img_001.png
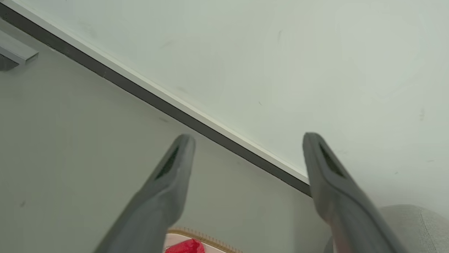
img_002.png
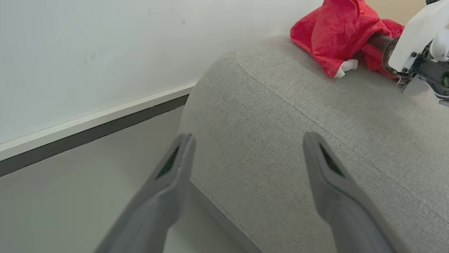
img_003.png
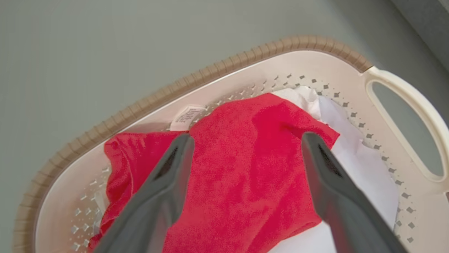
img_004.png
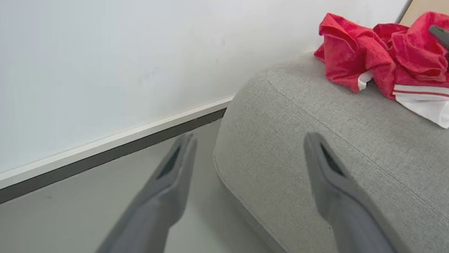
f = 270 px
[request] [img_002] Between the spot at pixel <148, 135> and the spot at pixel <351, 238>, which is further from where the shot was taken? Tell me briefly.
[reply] That's the spot at pixel <148, 135>.
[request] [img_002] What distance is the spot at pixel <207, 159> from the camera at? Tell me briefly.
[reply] That's 43.1cm.
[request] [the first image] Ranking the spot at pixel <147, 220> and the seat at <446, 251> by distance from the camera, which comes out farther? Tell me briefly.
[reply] Farther: the seat at <446, 251>
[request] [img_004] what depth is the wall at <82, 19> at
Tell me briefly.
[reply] Somewhere near 42.2cm.
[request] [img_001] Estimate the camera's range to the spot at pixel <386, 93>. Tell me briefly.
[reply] Looks like 64.7cm.
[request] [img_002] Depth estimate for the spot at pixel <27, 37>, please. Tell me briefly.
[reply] About 39.1cm from the camera.
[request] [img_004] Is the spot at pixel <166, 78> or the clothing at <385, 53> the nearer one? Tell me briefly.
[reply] Going with the clothing at <385, 53>.
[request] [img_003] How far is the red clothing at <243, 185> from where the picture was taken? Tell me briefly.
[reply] It's about 21.9cm away.
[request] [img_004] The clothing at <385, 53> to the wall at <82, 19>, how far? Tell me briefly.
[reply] They're about 45.8cm apart.
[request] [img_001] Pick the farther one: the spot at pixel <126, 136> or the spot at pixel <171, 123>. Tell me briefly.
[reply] The spot at pixel <171, 123> is the more distant one.
